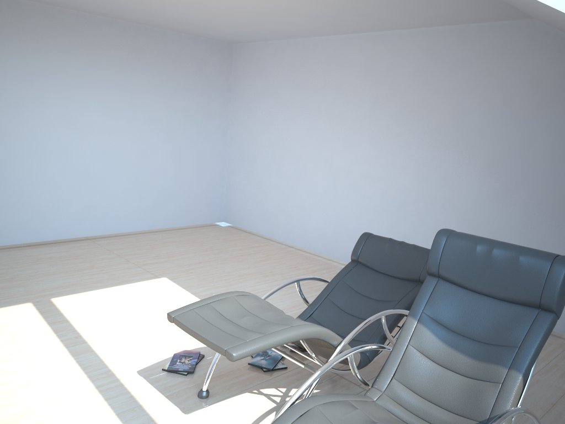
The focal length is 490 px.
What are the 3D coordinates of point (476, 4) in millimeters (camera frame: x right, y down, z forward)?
(1701, -1812, 4280)

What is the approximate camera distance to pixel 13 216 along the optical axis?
600 cm

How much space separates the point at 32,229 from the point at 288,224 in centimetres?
339

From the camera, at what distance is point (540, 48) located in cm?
459

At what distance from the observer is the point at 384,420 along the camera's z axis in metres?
2.37

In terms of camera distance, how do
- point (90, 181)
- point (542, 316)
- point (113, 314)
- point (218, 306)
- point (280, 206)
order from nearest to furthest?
point (542, 316) < point (218, 306) < point (113, 314) < point (90, 181) < point (280, 206)

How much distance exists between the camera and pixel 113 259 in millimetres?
5937

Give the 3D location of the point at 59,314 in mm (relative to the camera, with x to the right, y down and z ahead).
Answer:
(-1937, 895, 4257)

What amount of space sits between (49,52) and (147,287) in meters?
3.18

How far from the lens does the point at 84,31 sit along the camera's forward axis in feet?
20.3

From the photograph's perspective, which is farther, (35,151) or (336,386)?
(35,151)

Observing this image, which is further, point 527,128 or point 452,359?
point 527,128

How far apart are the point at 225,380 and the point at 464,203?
3216mm

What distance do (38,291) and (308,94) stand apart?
4123 millimetres

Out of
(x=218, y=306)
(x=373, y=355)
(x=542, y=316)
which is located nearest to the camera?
(x=542, y=316)

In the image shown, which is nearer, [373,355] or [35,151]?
[373,355]

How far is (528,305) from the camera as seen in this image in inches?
99.2

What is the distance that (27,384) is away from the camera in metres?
3.18

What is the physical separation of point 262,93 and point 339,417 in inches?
232

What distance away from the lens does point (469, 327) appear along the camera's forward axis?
8.61ft

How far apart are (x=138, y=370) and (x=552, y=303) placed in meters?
2.66

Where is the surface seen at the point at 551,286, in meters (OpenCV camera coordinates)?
(1.33, 0.37, 2.42)

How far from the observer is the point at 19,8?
5.63 metres
